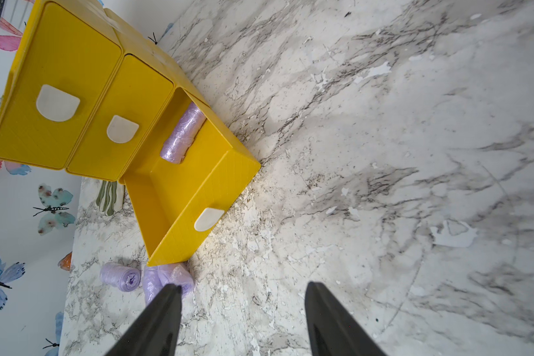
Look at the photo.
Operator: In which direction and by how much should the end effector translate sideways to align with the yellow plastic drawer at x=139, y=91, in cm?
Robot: Left: 13.2 cm.
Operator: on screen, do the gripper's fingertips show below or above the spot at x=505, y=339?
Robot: Above.
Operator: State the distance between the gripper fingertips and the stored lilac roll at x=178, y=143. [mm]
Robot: About 288 mm.
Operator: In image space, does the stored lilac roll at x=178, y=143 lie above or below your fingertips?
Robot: Above.
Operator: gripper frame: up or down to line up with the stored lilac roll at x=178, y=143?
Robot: Down.
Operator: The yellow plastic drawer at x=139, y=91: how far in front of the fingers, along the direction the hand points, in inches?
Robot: About 9.5 in.
